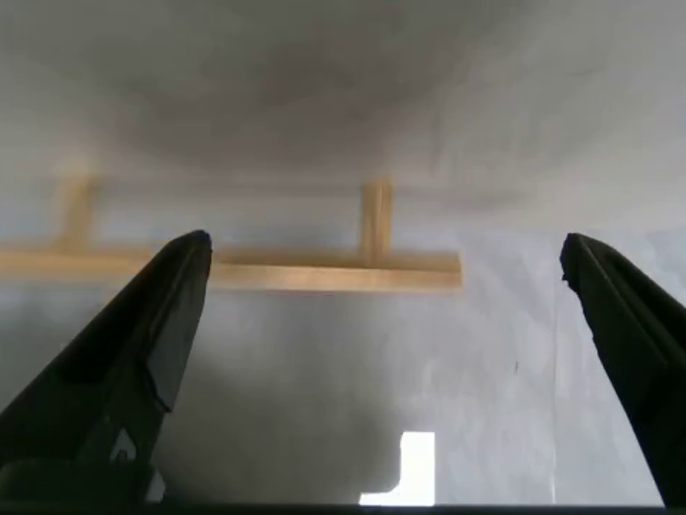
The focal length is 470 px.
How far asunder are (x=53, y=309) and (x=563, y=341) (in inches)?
23.36

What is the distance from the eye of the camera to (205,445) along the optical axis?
56.9 centimetres

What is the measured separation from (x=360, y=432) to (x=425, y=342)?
135 millimetres

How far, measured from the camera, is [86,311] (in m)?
0.542

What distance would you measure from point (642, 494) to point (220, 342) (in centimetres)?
54.1

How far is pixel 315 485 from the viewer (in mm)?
570

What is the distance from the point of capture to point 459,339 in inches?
21.41

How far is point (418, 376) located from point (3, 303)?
48.6cm

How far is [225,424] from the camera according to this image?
0.566 m

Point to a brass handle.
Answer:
[216, 268]

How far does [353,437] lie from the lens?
22.16 inches

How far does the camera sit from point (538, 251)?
0.536 metres

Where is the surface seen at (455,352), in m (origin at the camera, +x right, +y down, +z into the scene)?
(0.133, 0.112, 0.547)

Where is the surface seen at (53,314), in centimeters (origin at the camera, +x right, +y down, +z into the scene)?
(-33.2, 6.5, 54.2)

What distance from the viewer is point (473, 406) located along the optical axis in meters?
0.555
